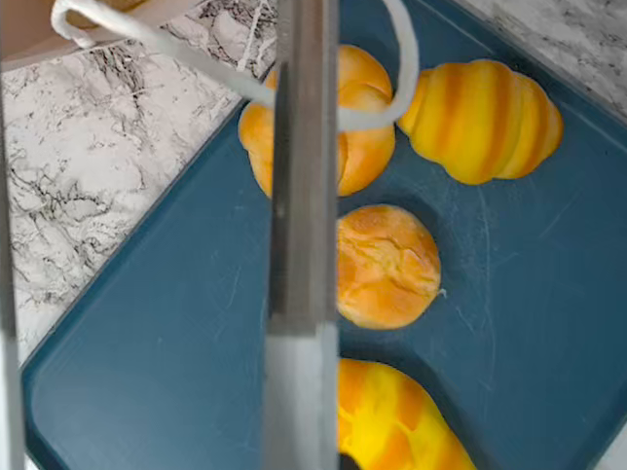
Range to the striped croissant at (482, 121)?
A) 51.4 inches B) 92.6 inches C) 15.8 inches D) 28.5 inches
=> C
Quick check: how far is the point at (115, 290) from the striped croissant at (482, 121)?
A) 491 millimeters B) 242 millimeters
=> B
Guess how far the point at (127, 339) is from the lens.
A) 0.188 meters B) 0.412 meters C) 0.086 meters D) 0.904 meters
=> B
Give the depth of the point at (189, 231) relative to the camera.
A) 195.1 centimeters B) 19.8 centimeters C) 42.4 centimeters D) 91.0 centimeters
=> C
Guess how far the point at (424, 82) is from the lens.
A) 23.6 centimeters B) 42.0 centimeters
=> B
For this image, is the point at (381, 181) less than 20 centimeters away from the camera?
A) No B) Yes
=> A
